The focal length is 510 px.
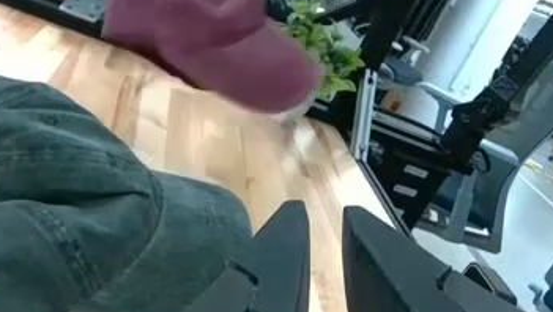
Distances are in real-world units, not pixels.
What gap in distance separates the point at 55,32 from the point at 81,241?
45.1cm

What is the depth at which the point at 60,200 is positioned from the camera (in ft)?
1.053

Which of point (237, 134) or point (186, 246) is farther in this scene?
point (237, 134)

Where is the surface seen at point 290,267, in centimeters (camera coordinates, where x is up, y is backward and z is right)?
(-1.6, -7.5, 0.2)

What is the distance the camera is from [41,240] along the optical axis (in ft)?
0.942

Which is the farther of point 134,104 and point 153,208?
point 134,104

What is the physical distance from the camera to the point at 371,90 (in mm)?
817

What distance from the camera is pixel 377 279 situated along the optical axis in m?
0.080

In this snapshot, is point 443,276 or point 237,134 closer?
point 443,276

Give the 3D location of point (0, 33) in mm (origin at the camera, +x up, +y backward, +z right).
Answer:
(141, -585, -319)

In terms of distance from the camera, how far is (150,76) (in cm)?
67.5

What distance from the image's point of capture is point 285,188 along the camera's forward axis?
0.583m

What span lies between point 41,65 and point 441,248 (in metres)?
2.031

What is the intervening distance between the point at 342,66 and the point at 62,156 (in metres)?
0.476

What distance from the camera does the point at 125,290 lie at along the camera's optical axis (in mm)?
318

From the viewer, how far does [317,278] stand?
0.468 m

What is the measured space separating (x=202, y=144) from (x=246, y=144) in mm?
72

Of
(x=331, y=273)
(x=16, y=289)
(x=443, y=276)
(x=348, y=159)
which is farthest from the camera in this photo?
(x=348, y=159)

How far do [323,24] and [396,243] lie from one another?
0.708 meters

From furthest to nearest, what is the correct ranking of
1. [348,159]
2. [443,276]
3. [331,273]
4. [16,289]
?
[348,159] → [331,273] → [16,289] → [443,276]

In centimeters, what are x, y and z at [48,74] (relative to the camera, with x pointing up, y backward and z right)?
(8.9, -55.6, -25.0)

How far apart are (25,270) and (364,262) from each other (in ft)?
0.828

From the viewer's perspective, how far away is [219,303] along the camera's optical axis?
2.54 inches
